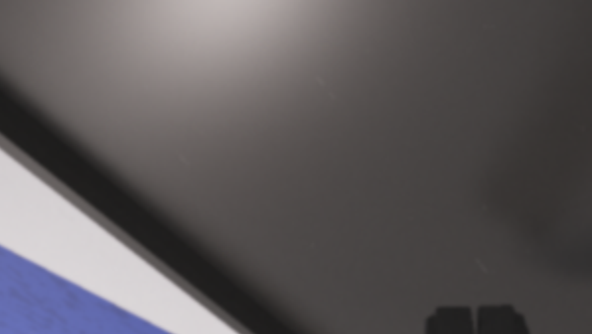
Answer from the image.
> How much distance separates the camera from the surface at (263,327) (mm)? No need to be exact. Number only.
184
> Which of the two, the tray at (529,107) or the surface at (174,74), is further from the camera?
surface at (174,74)
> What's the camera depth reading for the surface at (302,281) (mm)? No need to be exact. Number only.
161
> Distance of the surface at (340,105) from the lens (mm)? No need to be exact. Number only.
105
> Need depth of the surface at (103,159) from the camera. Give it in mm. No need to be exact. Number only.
160
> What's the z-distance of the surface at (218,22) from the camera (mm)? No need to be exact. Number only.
105
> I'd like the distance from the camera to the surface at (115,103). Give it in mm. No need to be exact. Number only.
139
